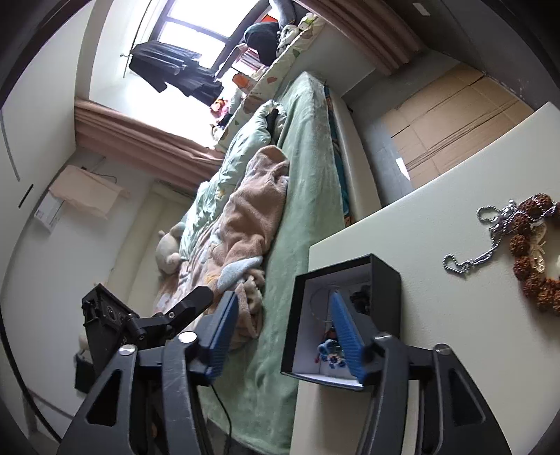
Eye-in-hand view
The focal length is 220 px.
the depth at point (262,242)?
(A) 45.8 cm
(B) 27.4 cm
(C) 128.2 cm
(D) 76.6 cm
(A) 45.8 cm
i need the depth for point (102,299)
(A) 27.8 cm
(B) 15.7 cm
(B) 15.7 cm
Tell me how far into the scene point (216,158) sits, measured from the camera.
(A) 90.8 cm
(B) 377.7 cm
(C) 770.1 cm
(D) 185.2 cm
(D) 185.2 cm
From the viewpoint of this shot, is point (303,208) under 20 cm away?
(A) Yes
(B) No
(B) No
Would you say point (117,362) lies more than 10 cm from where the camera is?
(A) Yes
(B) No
(B) No
